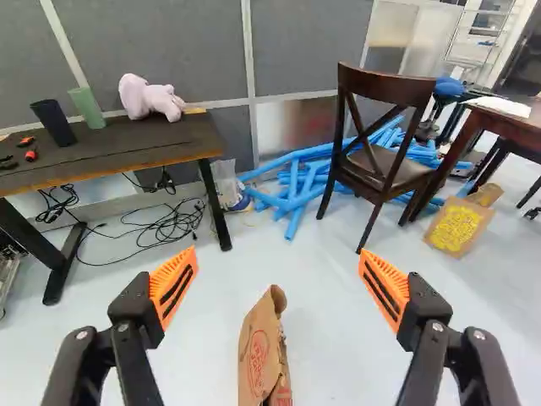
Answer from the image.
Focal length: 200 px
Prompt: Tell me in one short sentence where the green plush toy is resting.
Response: The plush toy is pale pink rather than green, and it is resting on the dark desk.

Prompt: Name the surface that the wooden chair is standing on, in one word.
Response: Floor

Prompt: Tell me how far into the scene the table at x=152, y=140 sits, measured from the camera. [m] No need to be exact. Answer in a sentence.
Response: That's 0.87 m.

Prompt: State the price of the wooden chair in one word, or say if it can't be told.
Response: Unknown

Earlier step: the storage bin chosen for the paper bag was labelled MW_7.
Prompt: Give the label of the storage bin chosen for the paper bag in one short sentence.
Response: The chosen storage bin was labelled MW_7.

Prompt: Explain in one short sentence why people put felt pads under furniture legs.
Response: Felt pads help keep furniture legs from scratching the floor.

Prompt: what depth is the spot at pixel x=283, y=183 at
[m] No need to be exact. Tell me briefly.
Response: About 1.60 m from the camera.

